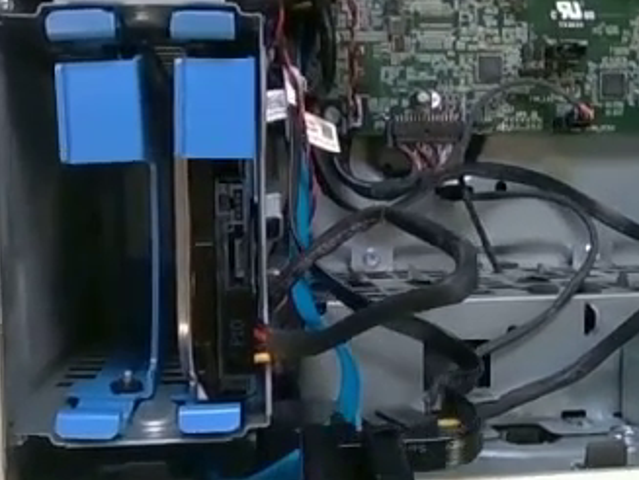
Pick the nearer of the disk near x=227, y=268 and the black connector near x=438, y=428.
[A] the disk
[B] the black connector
[B]
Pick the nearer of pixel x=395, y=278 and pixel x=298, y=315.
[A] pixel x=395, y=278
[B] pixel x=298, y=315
[B]
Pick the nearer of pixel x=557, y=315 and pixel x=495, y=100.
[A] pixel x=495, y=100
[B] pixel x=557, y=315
[B]
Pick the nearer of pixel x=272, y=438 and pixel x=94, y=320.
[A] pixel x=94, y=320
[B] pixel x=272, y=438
[B]
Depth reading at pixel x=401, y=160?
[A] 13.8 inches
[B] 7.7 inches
[A]
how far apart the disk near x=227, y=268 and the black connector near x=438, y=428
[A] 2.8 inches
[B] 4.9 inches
[A]
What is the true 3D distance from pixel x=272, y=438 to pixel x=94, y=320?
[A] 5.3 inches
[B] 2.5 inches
[A]
